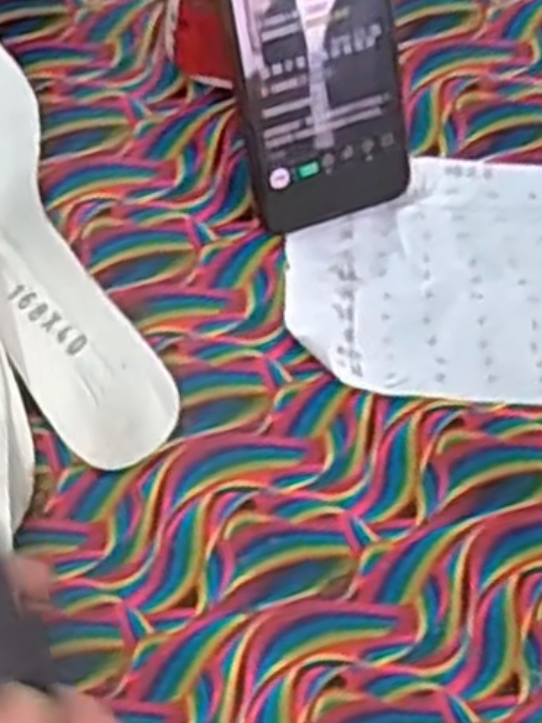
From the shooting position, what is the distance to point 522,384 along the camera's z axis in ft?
1.58

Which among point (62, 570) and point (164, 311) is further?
point (164, 311)

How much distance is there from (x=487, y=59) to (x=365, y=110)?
0.12 metres

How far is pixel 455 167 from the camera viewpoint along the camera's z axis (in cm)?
53.8

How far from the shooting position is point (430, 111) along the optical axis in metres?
0.56

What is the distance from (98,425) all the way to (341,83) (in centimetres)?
18.7

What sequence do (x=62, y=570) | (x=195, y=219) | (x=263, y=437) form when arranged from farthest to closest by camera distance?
(x=195, y=219), (x=263, y=437), (x=62, y=570)

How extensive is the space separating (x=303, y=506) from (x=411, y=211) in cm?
16.2

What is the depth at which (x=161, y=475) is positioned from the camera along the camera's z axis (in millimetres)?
446

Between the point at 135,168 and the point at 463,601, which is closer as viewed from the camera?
the point at 463,601

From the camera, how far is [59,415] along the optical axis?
1.466 feet

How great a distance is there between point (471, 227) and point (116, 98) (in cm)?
18.8

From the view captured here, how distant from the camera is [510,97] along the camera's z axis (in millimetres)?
570

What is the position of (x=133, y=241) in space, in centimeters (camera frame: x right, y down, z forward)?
(-6.5, -5.6, 50.6)

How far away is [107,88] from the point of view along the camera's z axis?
55.3 cm

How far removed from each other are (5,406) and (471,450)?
198 mm

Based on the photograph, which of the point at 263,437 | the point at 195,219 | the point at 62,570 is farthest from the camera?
the point at 195,219

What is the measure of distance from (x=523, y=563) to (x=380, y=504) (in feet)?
0.20

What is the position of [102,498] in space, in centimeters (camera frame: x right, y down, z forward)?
(-7.0, 5.8, 43.7)

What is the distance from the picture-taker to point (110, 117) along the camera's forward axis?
1.781ft

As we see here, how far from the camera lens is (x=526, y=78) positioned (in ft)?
1.90

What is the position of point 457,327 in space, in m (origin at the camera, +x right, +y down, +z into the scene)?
(0.084, -0.014, 0.497)

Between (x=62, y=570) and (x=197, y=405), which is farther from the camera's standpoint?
(x=197, y=405)
